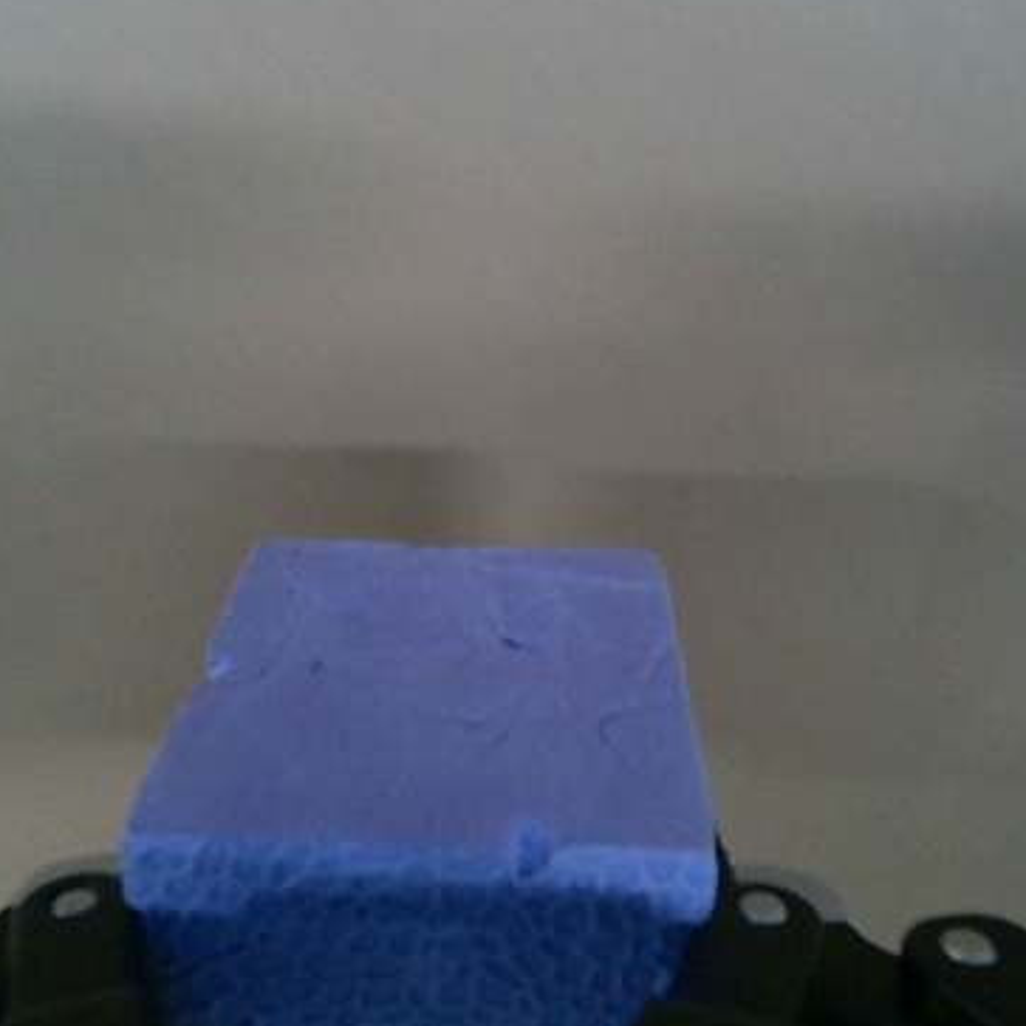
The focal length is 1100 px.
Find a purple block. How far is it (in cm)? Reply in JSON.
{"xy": [425, 835], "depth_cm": 10.9}
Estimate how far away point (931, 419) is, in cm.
23.0
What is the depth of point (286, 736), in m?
0.121
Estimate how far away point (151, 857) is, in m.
0.107
